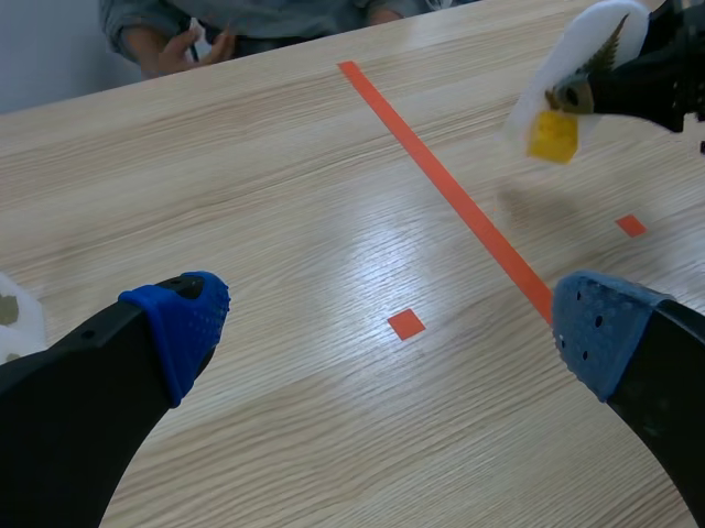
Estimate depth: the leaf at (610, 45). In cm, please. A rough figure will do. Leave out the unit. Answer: 29
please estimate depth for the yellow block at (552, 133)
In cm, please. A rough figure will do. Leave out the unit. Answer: 33
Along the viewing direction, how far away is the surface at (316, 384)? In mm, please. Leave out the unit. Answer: 281
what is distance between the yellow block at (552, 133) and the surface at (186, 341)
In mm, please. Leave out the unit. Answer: 324
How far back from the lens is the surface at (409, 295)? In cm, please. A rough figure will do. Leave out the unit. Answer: 32
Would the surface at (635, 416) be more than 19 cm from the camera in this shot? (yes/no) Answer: no
